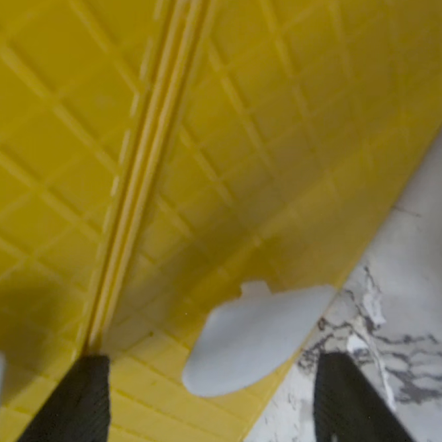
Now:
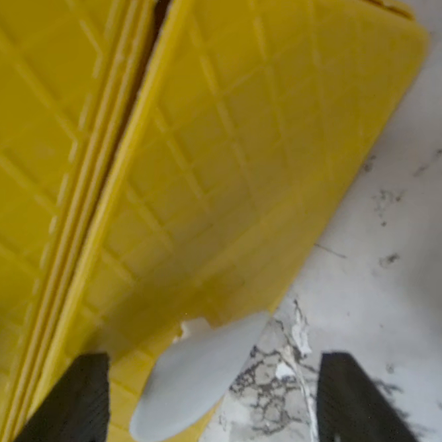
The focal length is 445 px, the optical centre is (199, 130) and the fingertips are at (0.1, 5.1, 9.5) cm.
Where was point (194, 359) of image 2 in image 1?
[251, 322]
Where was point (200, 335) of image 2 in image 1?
[258, 298]
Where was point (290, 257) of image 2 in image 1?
[359, 222]
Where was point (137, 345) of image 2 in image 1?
[195, 301]
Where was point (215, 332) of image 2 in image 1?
[275, 297]
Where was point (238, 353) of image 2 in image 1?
[302, 323]
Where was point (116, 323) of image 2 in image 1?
[173, 276]
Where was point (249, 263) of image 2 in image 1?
[312, 224]
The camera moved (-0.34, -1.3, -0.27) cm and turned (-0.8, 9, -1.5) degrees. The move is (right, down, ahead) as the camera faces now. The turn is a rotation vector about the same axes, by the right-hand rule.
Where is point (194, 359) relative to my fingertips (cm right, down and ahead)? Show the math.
Same point in image 1: (251, 322)
Lens distortion: small
With the camera's turn undone = (251, 322) rotated by (0.8, -9, 1.5) degrees = (176, 314)
Parallax in y = 314 - 359 = -45 px
Pixels from centre = 314 - 130 = 184 px
Depth = (focal length * move down - pixels from centre * move ahead) / parallax = (445 * (-1.3) - 184 * (-0.27)) / (-45) = (-578.5 - (-49.68)) / (-45) = -528.82 / (-45) = 11.8 cm
Right of the camera ≈ -0.1 cm
Down from the camera ≈ 5.6 cm
Offset = (right, down, depth) - fingertips = (-0.1, 5.6, 11.8) - (0.1, 5.1, 9.5) = (-0.2, 0.5, 2.3) cm
Would closing now pinch that exact spot? no
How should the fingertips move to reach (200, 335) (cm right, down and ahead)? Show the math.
Same point in image 1: (258, 298)
Lens distortion: small, but non-square pixels can throw off triangulation
Depth by eye ≈ 11.0 cm
Right of the camera ≈ 0.0 cm
Down from the camera ≈ 4.7 cm
Offset = (right, down, depth) - fingertips = (0.0, 4.7, 11.0) - (0.1, 5.1, 9.5) = (-0.1, -0.4, 1.5) cm
Would closing now pinch that exact spot? maybe
